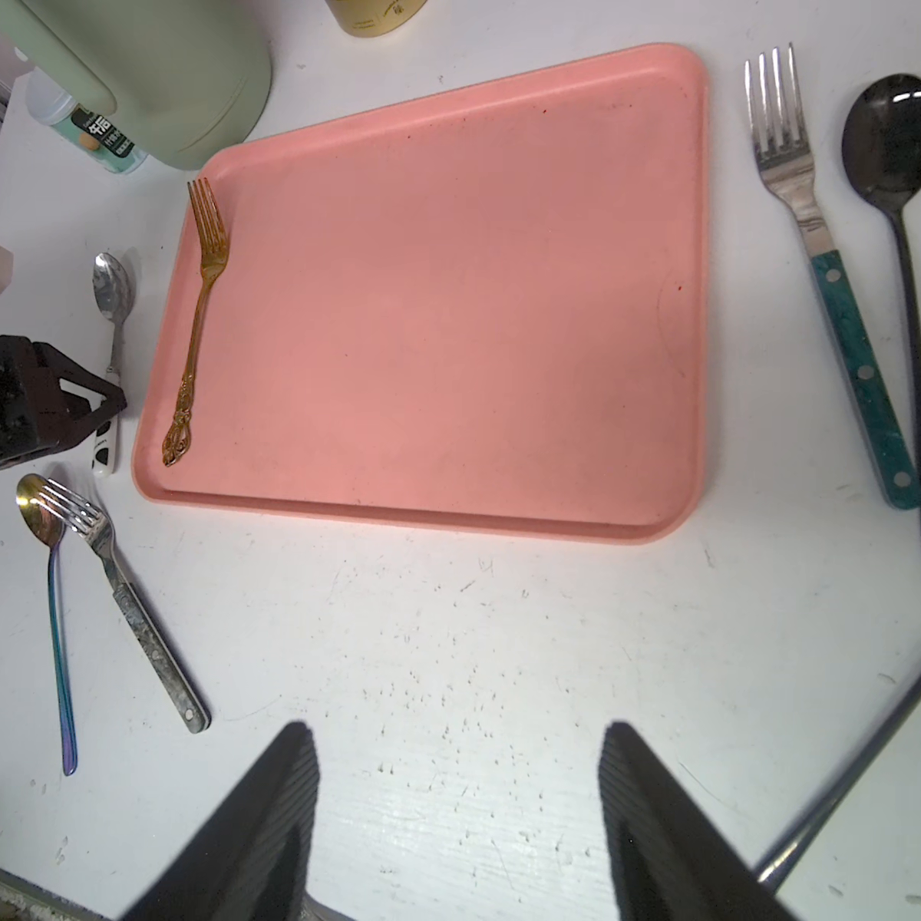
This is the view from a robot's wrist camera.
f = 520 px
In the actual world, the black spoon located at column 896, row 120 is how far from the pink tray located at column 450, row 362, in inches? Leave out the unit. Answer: 9.4
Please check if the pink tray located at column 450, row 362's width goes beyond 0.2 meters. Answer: yes
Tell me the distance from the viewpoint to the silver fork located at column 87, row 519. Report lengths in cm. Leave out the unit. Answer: 39.3
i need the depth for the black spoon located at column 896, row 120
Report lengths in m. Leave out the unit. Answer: 0.240
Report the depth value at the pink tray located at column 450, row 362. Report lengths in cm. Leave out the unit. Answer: 31.4
